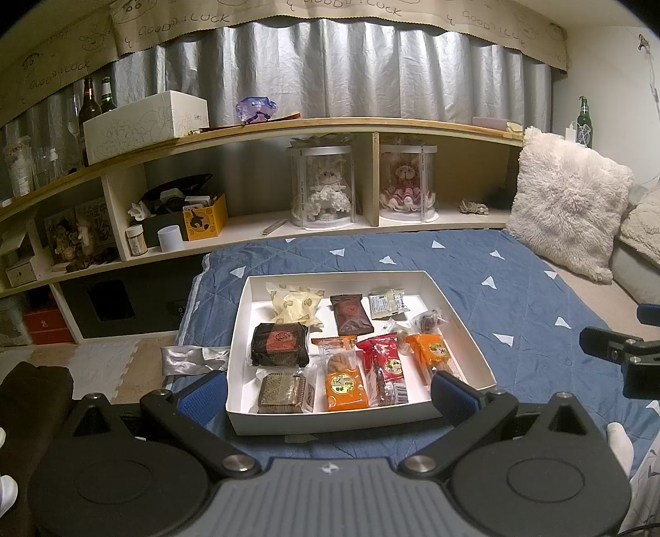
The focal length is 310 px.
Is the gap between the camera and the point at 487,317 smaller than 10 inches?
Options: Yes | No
No
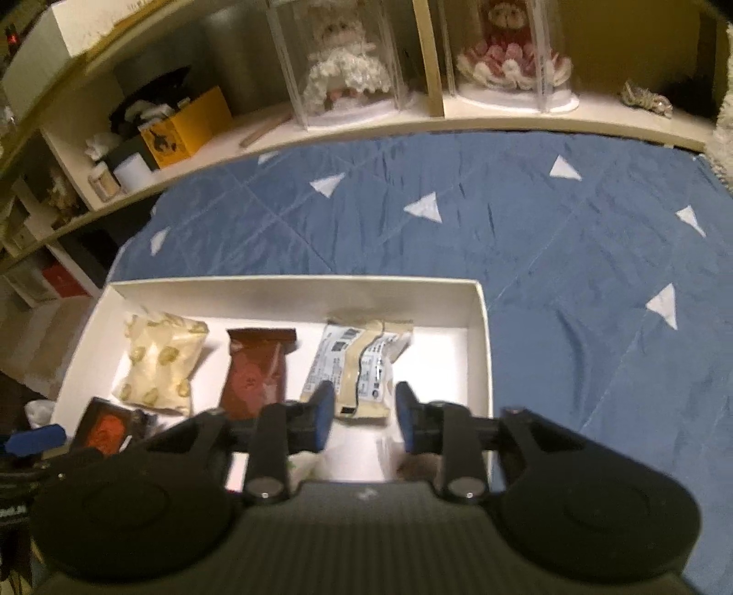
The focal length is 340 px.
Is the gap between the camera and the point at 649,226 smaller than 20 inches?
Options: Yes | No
Yes
